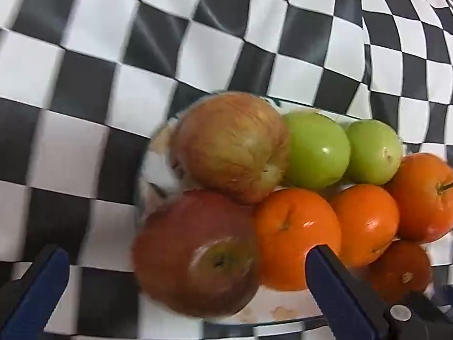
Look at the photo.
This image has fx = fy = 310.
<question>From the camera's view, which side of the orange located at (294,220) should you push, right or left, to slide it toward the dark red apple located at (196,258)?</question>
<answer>right</answer>
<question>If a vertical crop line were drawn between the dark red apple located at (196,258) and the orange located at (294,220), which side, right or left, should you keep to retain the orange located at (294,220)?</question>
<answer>right</answer>
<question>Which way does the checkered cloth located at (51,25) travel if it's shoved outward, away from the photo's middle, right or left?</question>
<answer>left</answer>
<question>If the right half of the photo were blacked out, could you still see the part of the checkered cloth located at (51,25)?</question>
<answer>yes</answer>
